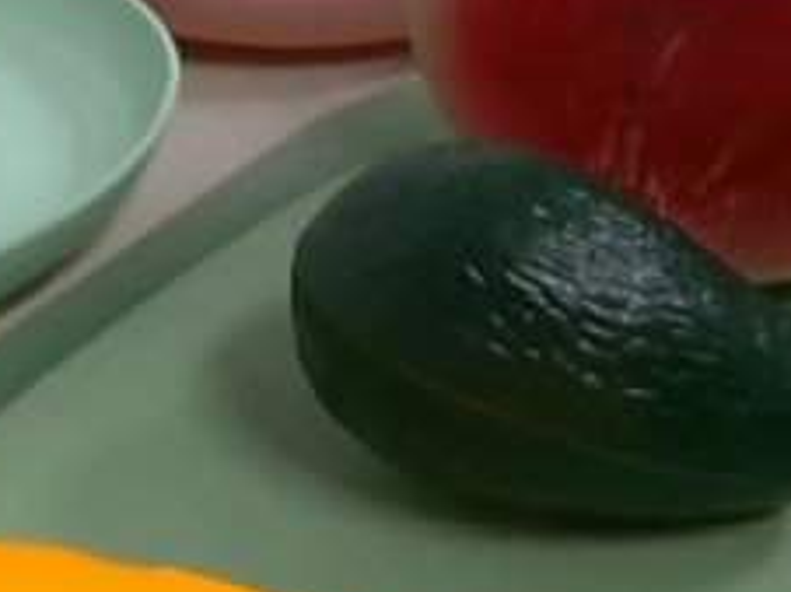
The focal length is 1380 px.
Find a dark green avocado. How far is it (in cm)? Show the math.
Position in the image: (516, 334)
Endpoints: (499, 511), (650, 210)
Apparent size = sqrt((650 - 499)^2 + (511 - 210)^2) = 337 px
Physical size: about 5.2 cm
Distance = focal length * physical size / apparent size = 1380 * 5.2 / 337 = 21.3 cm
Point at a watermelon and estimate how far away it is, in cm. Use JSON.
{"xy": [642, 99], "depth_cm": 27.1}
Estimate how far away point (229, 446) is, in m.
0.235
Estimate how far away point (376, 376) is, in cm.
20.6
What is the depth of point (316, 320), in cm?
21.0
